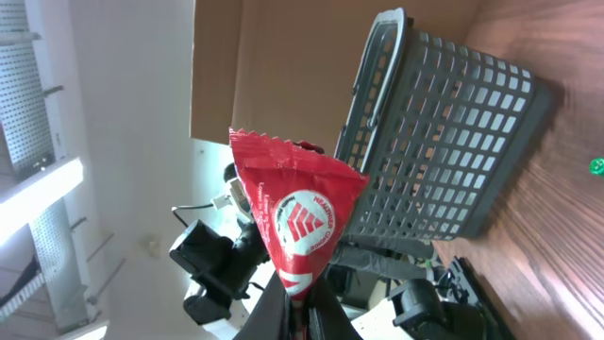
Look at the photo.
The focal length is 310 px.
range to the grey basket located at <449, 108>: 20 inches
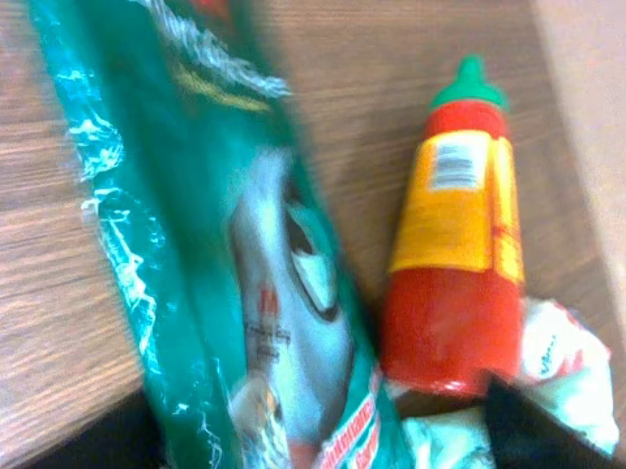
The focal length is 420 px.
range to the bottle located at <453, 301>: 7 inches
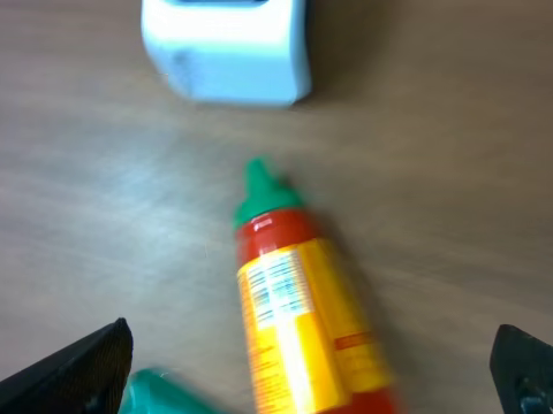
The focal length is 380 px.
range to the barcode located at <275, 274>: 7 inches
